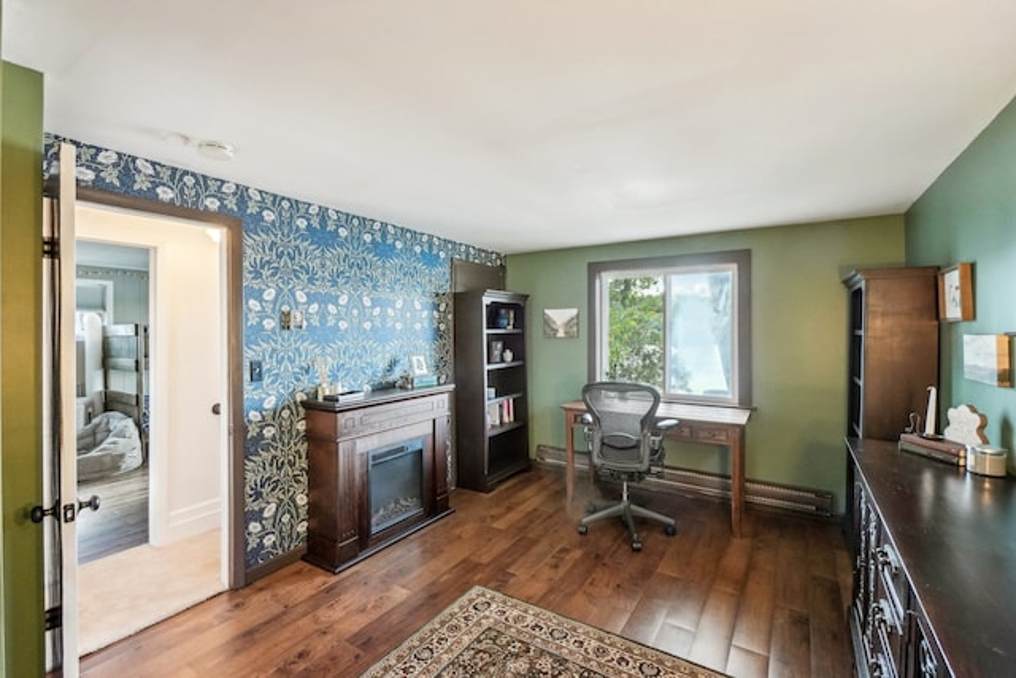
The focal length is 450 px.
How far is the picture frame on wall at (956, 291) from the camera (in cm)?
213.2
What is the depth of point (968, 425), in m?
1.901
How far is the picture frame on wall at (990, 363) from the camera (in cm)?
179.0
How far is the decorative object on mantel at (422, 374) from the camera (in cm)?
365.4
